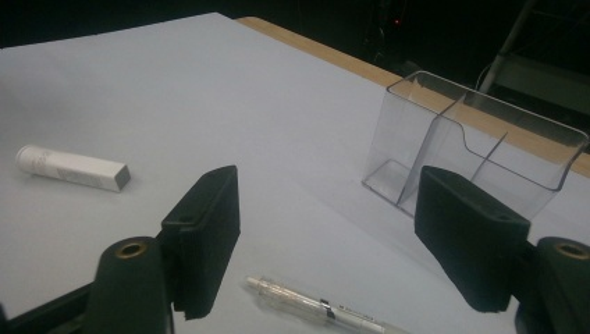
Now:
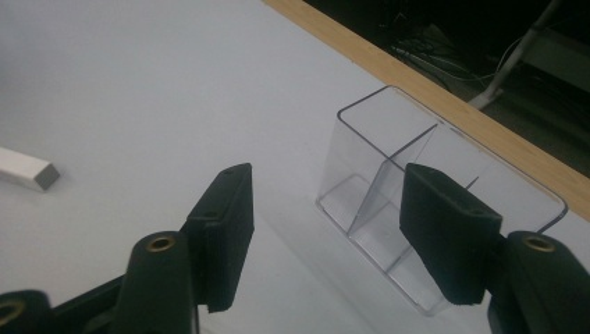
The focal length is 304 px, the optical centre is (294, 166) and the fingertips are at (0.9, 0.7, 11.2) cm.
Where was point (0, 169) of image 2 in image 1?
[83, 171]
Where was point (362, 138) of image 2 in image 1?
[413, 102]
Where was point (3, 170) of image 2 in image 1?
[86, 172]
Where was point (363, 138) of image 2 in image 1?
[414, 102]
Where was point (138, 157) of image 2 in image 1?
[196, 159]
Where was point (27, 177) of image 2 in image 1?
[108, 176]
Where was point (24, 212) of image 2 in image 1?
[105, 209]
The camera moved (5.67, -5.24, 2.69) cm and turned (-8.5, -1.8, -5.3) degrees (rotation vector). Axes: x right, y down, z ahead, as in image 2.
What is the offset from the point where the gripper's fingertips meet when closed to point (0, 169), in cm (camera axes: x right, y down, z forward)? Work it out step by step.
Match in image 1: (83, 171)
Lens distortion: small
Without the rotation = (83, 171) rotated by (8.5, 1.8, 5.3) degrees = (97, 107)
Parallax in x = 97 - 0 = 97 px
Pixels from centre = 97 - 294 = -197 px
Depth = (focal length * move right - pixels from centre * move ahead) / parallax = (304 * 5.67 - (-197) * 2.69) / 97 = (1723.68 - (-529.93)) / 97 = 2253.61 / 97 = 23.2 cm
Right of the camera ≈ -22.7 cm
Down from the camera ≈ 0.2 cm
Offset = (right, down, depth) - fingertips = (-22.7, 0.2, 23.2) - (0.9, 0.7, 11.2) = (-23.6, -0.5, 12.0) cm
Between the fingers? no
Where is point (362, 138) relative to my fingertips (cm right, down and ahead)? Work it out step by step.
Match in image 1: (413, 102)
Lens distortion: small
Without the rotation = (413, 102) rotated by (8.5, 1.8, 5.3) degrees = (437, 64)
Parallax in x = 437 - 362 = 75 px
Pixels from centre = 437 - 294 = 143 px
Depth = (focal length * move right - pixels from centre * move ahead) / parallax = (304 * 5.67 - 143 * 2.69) / 75 = (1723.68 - 384.67) / 75 = 1339.01 / 75 = 17.9 cm
Right of the camera = (x - centre x) * depth / focal length = (362 - 294) * 17.9 / 304 = 4.0 cm
Down from the camera = (y - centre y) * depth / focal length = (138 - 166) * 17.9 / 304 = -1.6 cm
Offset = (right, down, depth) - fingertips = (4.0, -1.6, 17.9) - (0.9, 0.7, 11.2) = (3.1, -2.3, 6.7) cm
Between the fingers? no
